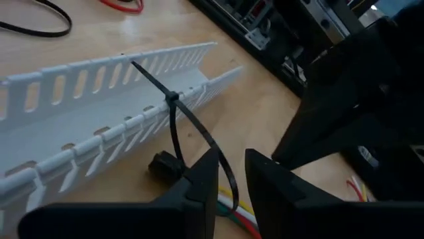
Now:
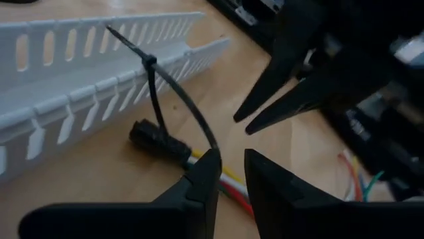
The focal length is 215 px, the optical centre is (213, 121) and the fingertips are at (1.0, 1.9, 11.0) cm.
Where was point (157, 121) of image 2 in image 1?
[175, 153]
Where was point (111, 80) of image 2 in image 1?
[138, 118]
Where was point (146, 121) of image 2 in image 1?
[165, 152]
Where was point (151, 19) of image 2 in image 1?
[170, 52]
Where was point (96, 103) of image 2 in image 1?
[124, 139]
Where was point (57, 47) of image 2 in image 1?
[88, 82]
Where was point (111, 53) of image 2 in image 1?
[133, 83]
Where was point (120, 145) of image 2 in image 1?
[138, 175]
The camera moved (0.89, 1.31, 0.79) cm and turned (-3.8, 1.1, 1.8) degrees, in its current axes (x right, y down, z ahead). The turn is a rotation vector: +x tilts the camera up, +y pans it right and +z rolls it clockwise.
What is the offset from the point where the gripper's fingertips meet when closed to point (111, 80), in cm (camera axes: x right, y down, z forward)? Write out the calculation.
In image 1: (138, 118)
Lens distortion: small
With the camera's turn undone = (138, 118) rotated by (3.8, -1.1, -1.8) degrees = (133, 106)
Parallax in y = 106 - 80 = 26 px
Pixels from centre = 106 - 121 = -15 px
Depth = (focal length * move down - pixels from centre * move ahead) / parallax = (215 * 1.31 - (-15) * 0.79) / 26 = (281.65 - (-11.85)) / 26 = 293.5 / 26 = 11.3 cm
Right of the camera = (x - centre x) * depth / focal length = (111 - 213) * 11.3 / 215 = -5.4 cm
Down from the camera = (y - centre y) * depth / focal length = (80 - 121) * 11.3 / 215 = -2.2 cm
Offset = (right, down, depth) - fingertips = (-5.4, -2.2, 11.3) - (1.0, 1.9, 11.0) = (-6.4, -4.1, 0.3) cm
Between the fingers? no
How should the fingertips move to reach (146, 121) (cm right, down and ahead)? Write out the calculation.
In image 1: (165, 152)
Lens distortion: small
With the camera's turn undone = (165, 152) rotated by (3.8, -1.1, -1.8) degrees = (162, 139)
Parallax in y = 139 - 121 = 18 px
Pixels from centre = 139 - 121 = 18 px
Depth = (focal length * move down - pixels from centre * move ahead) / parallax = (215 * 1.31 - 18 * 0.79) / 18 = (281.65 - 14.22) / 18 = 267.43 / 18 = 14.9 cm
Right of the camera = (x - centre x) * depth / focal length = (146 - 213) * 14.9 / 215 = -4.6 cm
Down from the camera = (y - centre y) * depth / focal length = (121 - 121) * 14.9 / 215 = 0.0 cm
Offset = (right, down, depth) - fingertips = (-4.6, 0.0, 14.9) - (1.0, 1.9, 11.0) = (-5.6, -1.9, 3.9) cm
Between the fingers? no
